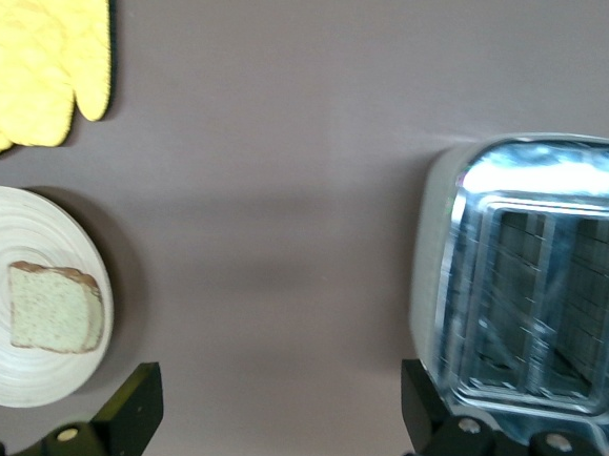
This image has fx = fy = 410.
1. How far from the camera would you say the surface at <33, 45> is?
I'd estimate 49 cm.
2. What is the depth value of the surface at <448, 129>?
46 cm, roughly.
3. What's the depth to the surface at <74, 27>?
Maybe 49 cm.
4. Distance of the surface at <385, 77> from the lens?
That's 46 cm.
5. Check: the surface at <305, 293> nearer than 30 cm to camera?
no
6. how far away is the surface at <500, 425> from the camera in this shot
32 cm, roughly.
